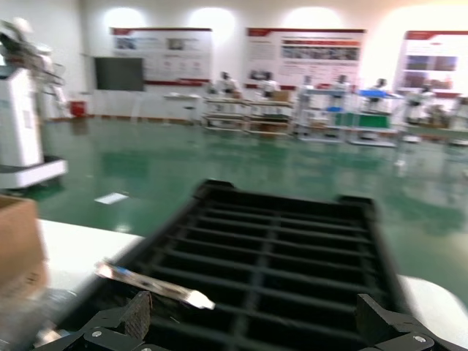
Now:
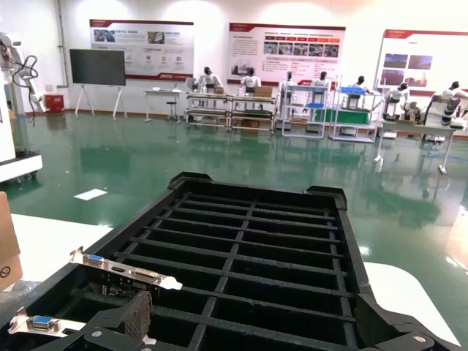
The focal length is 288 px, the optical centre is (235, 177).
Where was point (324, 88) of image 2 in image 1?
[343, 92]
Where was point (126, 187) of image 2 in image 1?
[146, 191]
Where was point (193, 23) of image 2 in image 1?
[211, 29]
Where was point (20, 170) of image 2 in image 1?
[45, 174]
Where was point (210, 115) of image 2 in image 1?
[228, 119]
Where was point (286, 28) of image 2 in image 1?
[303, 32]
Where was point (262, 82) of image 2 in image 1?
[280, 87]
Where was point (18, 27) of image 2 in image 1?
[44, 36]
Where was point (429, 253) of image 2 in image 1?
[458, 263]
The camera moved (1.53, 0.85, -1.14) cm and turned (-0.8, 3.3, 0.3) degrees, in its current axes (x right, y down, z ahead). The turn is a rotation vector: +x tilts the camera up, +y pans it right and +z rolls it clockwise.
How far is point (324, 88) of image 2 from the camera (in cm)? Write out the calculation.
In image 1: (343, 92)
Lens distortion: small
With the camera's turn undone = (343, 92) rotated by (0.8, -3.3, -0.3) degrees = (324, 89)
Parallax in y = 89 - 88 = 1 px, too small to triangulate
Depth: about 581.4 cm
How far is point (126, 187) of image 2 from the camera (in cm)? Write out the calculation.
In image 1: (146, 191)
Lens distortion: small
With the camera's turn undone = (146, 191) rotated by (0.8, -3.3, -0.3) degrees = (128, 188)
Parallax in x = 128 - 126 = 2 px, too small to triangulate
Depth: about 291.6 cm
